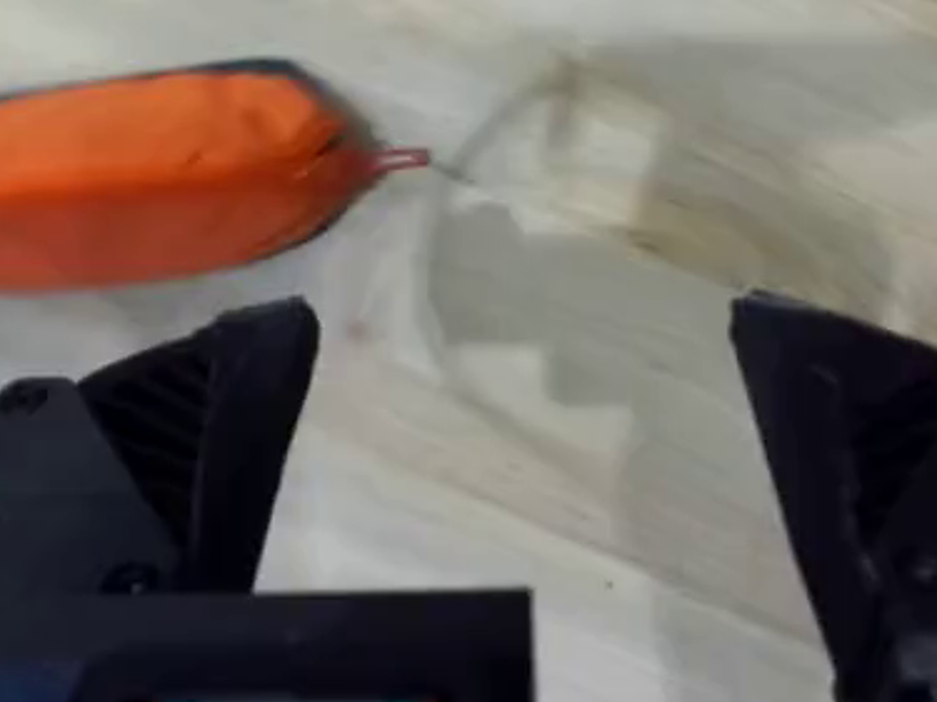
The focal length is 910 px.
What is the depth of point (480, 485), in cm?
42.1
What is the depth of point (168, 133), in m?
0.337
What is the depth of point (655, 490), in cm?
41.6
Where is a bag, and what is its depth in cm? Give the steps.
Location: (138, 178)
Opposite edges: (50, 90), (78, 285)
Size in the image = sqrt((78 - 50)^2 + (285 - 90)^2) = 197 px
Real size: about 7.8 cm
Depth = focal length * real size / size in the image = 910 * 7.8 / 197 = 36.0 cm
